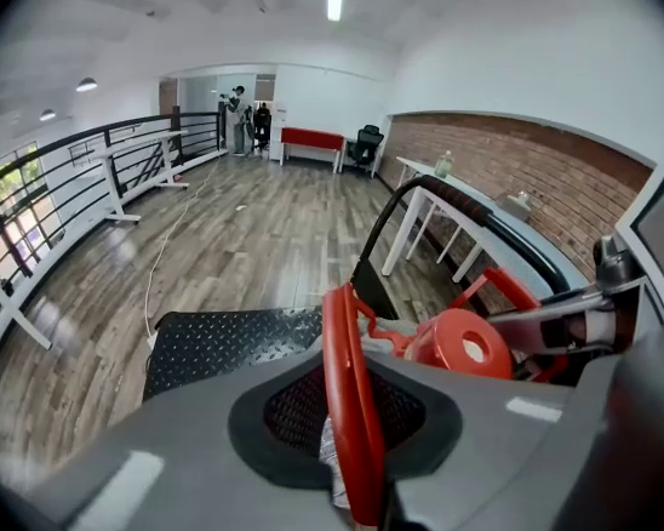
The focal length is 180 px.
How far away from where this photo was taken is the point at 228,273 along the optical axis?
43.17 inches

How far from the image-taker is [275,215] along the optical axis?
174.3cm

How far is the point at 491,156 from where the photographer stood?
1.053 m

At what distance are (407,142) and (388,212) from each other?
116.10 inches

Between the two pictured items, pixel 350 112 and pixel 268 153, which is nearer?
pixel 350 112

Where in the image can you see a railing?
(59,181)

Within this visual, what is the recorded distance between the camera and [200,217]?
4.928 feet

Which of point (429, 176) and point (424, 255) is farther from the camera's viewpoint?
point (424, 255)

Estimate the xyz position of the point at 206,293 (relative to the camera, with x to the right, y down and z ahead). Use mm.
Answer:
(-734, 170, 949)

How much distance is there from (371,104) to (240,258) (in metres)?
4.135

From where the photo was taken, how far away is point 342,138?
3.021 metres

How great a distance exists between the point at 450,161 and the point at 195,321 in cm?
173.0

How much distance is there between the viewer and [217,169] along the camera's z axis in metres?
2.668

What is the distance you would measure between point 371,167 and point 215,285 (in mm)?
4002

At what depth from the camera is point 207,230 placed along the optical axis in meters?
1.378

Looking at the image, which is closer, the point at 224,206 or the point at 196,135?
the point at 224,206

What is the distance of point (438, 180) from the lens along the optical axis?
34.9cm

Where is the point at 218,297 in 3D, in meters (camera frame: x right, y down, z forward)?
(-0.652, 0.188, 0.952)
